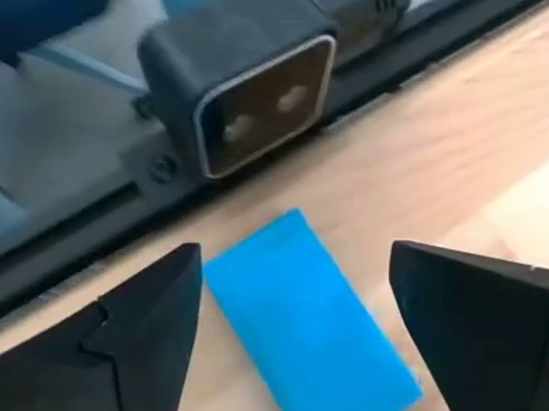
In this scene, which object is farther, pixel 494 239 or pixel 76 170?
pixel 76 170

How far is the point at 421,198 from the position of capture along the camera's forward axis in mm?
162

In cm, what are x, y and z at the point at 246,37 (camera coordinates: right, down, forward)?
(-0.7, -4.0, 10.8)

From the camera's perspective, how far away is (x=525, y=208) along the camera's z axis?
16.4 cm

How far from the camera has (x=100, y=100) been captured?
0.989m

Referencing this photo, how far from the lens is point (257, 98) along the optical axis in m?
0.117

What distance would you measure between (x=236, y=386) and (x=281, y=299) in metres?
0.029

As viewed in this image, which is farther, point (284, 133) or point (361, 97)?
point (361, 97)

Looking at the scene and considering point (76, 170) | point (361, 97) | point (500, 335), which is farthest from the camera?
point (76, 170)

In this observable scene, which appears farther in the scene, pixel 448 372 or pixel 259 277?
pixel 259 277

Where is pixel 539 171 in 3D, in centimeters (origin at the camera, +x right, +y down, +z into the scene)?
(9.7, -1.2, 16.9)

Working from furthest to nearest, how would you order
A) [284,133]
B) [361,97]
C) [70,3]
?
[70,3]
[361,97]
[284,133]

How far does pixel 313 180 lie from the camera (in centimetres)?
16.1

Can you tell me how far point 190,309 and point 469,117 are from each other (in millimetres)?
133

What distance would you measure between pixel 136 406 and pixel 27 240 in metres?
0.099

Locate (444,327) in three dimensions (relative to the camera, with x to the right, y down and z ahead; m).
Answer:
(0.031, 0.022, 0.085)

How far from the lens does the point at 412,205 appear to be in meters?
0.161

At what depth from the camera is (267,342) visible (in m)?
0.139

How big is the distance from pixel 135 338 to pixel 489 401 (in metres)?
0.055

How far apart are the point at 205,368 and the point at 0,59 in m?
0.648

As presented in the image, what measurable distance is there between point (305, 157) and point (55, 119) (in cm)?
95.6

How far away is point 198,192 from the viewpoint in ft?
0.498

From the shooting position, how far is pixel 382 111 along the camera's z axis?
0.564ft
